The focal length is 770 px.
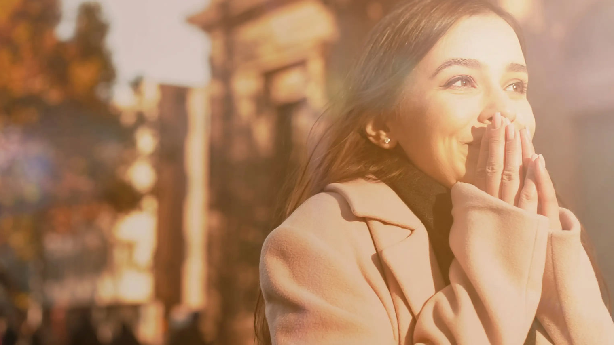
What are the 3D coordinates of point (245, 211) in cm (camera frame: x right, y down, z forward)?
(-67, 43, 844)

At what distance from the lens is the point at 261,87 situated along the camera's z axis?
822 centimetres

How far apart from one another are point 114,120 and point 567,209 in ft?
33.2

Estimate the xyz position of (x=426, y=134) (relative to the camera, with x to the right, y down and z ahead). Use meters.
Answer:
(0.20, -0.06, 1.28)

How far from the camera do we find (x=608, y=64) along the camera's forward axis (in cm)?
438

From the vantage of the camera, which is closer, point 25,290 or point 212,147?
point 212,147

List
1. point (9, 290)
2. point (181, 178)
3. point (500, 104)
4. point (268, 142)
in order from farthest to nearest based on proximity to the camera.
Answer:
point (9, 290)
point (181, 178)
point (268, 142)
point (500, 104)

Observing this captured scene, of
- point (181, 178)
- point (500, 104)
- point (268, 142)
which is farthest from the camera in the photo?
point (181, 178)

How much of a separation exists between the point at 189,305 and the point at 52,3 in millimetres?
5205

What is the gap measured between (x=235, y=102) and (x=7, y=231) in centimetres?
467

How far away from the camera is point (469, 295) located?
1.14 meters

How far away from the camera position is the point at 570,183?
281 centimetres

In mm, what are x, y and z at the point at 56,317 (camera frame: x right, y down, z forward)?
(-3905, 2263, 11959)

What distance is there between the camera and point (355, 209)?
125cm

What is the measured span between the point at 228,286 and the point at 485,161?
7435 millimetres

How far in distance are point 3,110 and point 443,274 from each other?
10.9 meters

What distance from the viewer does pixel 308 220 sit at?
4.09ft

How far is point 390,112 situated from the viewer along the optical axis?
135cm

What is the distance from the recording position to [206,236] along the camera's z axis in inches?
364

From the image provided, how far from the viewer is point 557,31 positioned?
3654 mm

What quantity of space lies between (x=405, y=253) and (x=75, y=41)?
35.4ft

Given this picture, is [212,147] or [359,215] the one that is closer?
[359,215]

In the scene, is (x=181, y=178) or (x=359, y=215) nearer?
(x=359, y=215)
